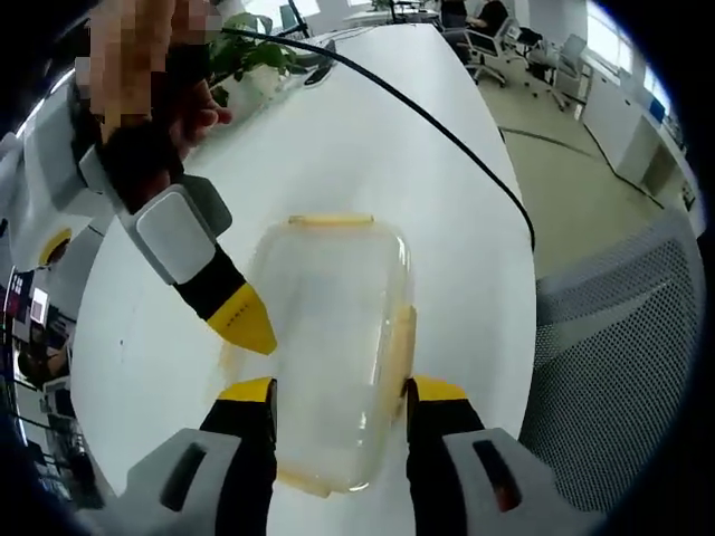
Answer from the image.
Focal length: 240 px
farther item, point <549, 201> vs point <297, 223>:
point <549, 201>
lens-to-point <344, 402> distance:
18 cm
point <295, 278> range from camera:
23 cm
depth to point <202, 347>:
23 cm
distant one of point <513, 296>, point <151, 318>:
point <151, 318>
